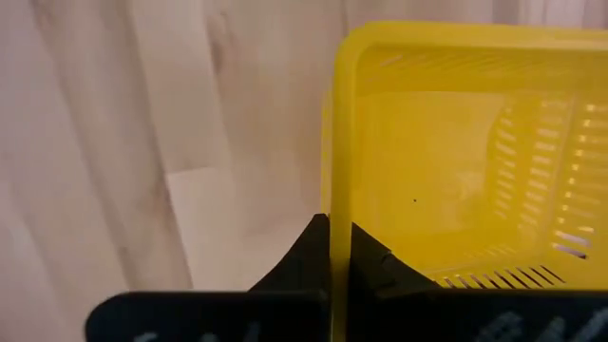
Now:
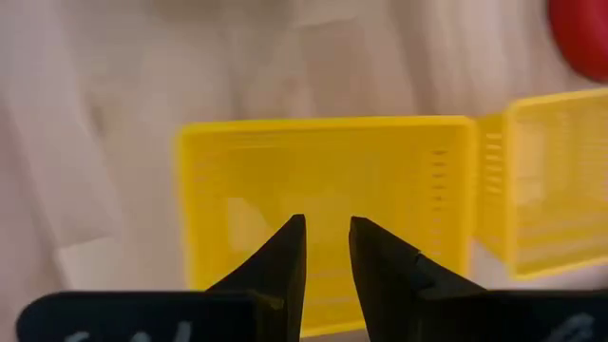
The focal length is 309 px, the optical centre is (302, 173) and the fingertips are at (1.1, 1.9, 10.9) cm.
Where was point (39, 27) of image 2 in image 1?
out of view
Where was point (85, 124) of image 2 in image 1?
[207, 54]
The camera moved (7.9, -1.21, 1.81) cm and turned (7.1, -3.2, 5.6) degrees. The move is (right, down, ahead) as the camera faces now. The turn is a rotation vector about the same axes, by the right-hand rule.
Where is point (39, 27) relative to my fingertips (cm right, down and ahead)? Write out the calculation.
In image 1: out of view, so can't triangulate
Depth ≈ 18.1 cm
Right of the camera ≈ -15.6 cm
Down from the camera ≈ -8.7 cm
From the fingertips = (right, down, depth) - fingertips = (-15.6, -8.7, 18.1) - (1.1, 1.9, 10.9) = (-16.7, -10.6, 7.2) cm
Between the fingers? no
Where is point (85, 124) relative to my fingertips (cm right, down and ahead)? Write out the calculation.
In image 1: (207, 54)
Lens distortion: small
With the camera's turn undone = (207, 54) rotated by (-7.1, 3.2, -5.6) degrees = (220, 106)
Parallax in x = 220 - 85 = 135 px
Pixels from centre = 220 - 302 = -82 px
Depth = (focal length * move right - pixels from centre * move ahead) / parallax = (309 * 7.9 - (-82) * 1.81) / 135 = (2441.1 - (-148.42)) / 135 = 2589.52 / 135 = 19.2 cm
Right of the camera = (x - centre x) * depth / focal length = (85 - 302) * 19.2 / 309 = -13.5 cm
Down from the camera = (y - centre y) * depth / focal length = (124 - 173) * 19.2 / 309 = -3.0 cm
From the fingertips = (right, down, depth) - fingertips = (-13.5, -3.0, 19.2) - (1.1, 1.9, 10.9) = (-14.6, -4.9, 8.3) cm
Between the fingers? no
